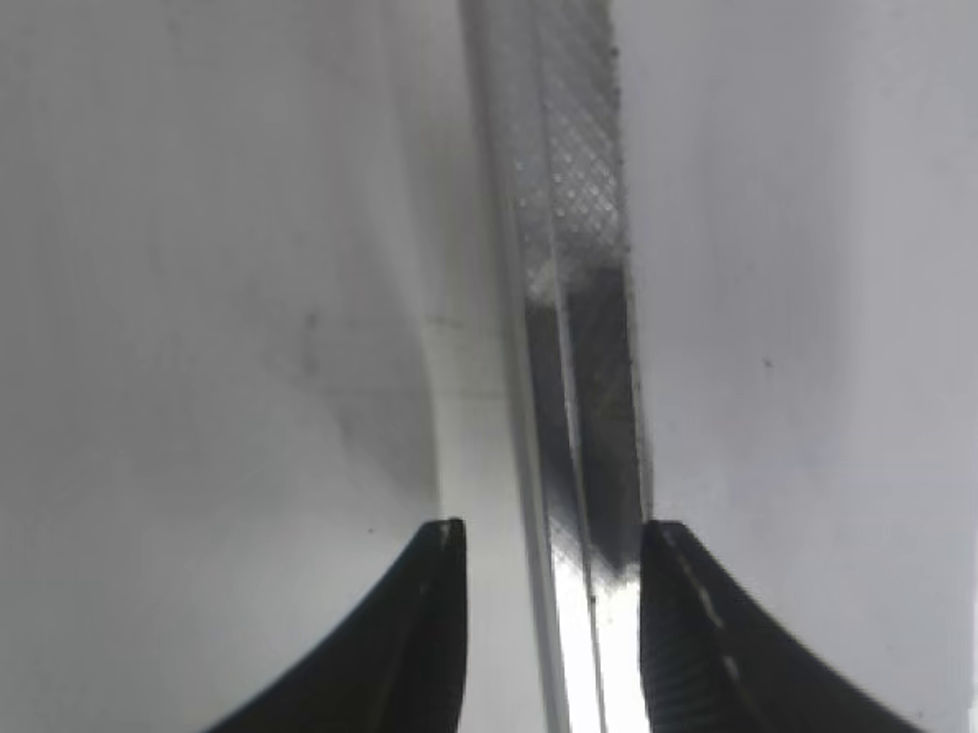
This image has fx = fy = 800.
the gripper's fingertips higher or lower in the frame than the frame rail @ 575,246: Lower.
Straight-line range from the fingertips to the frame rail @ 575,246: 50 mm.
